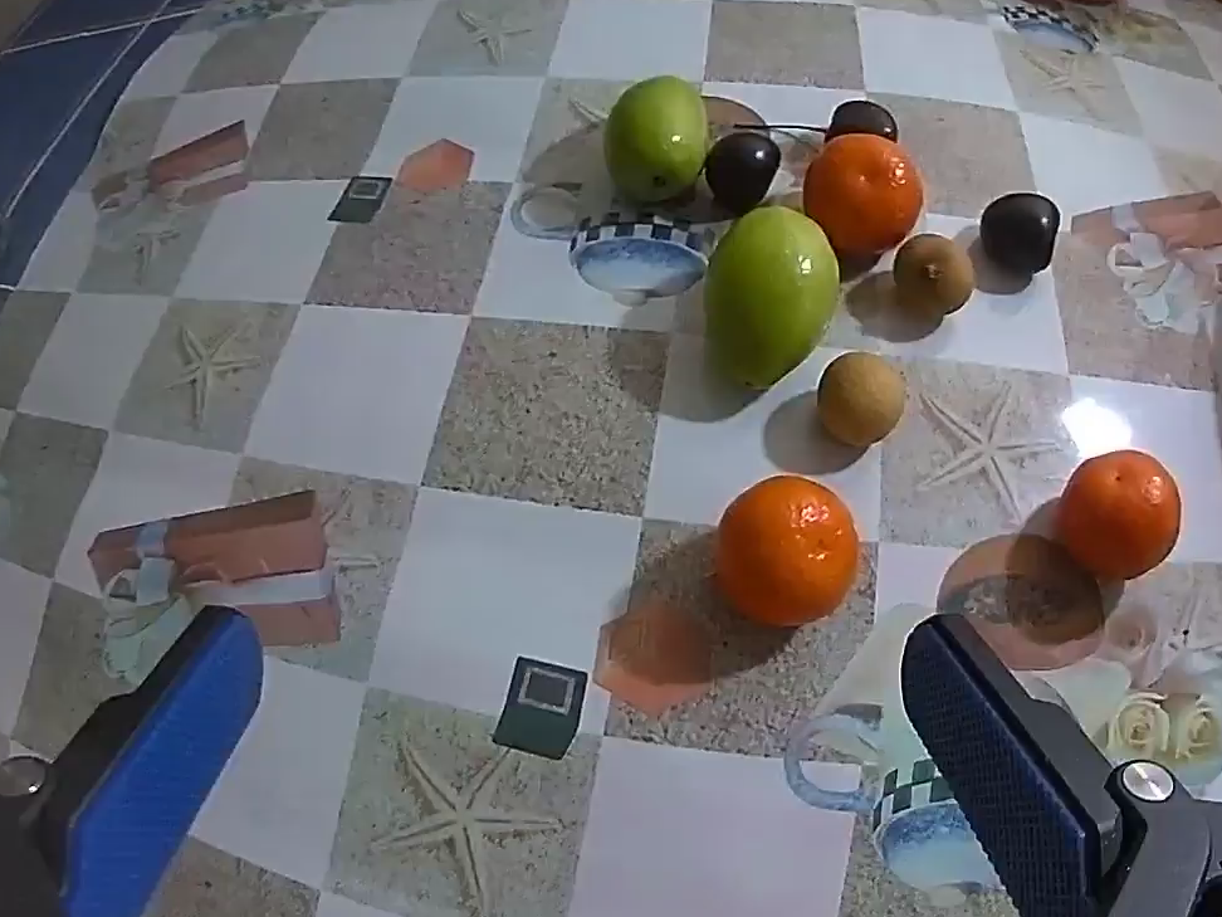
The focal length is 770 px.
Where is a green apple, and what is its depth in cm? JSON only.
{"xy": [775, 281], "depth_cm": 20.8}
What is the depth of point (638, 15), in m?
0.324
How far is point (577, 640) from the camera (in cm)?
19.7
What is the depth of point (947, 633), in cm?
9.1
